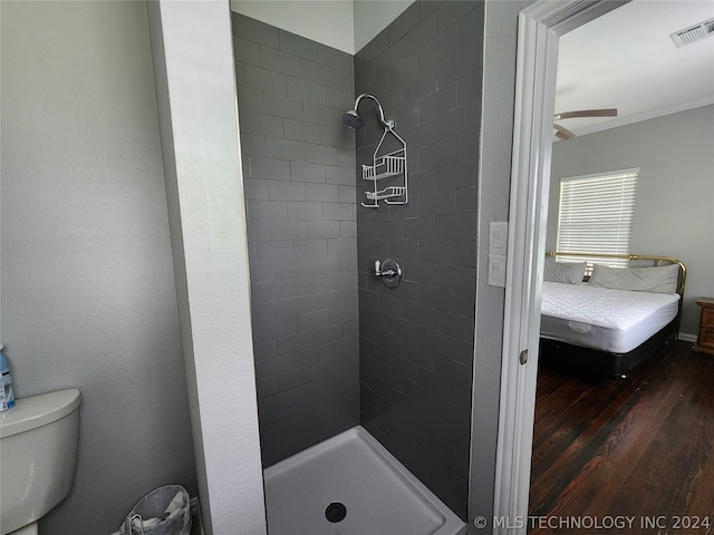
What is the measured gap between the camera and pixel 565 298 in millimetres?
3191

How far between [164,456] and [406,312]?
1.33m

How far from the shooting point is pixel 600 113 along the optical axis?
8.34 feet

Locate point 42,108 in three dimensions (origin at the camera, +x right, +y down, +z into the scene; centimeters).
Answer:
(-109, -55, 102)

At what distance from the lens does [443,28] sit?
3.95 ft

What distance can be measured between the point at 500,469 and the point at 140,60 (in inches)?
84.3

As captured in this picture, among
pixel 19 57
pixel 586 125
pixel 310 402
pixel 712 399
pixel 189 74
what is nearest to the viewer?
pixel 189 74

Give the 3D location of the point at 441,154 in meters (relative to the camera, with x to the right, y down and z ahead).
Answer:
(0.37, -0.50, 1.28)

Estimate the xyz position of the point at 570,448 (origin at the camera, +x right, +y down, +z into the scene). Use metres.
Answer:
(1.35, 1.14, 1.84)

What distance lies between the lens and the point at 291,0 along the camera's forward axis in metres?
1.50

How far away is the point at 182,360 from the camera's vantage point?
4.30 feet

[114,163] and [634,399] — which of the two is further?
[634,399]

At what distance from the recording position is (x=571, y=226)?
4.32m

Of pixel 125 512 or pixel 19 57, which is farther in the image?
pixel 125 512

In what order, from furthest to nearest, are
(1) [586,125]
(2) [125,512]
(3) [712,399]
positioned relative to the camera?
(1) [586,125], (3) [712,399], (2) [125,512]

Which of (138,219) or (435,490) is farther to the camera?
(435,490)

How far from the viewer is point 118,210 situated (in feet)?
3.76

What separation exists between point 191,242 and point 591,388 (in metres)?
3.21

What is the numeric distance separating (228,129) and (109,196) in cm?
79

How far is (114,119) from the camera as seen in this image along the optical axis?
3.66 feet

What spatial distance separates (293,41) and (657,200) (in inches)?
174

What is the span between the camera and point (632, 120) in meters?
3.62

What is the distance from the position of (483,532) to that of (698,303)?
12.1 feet
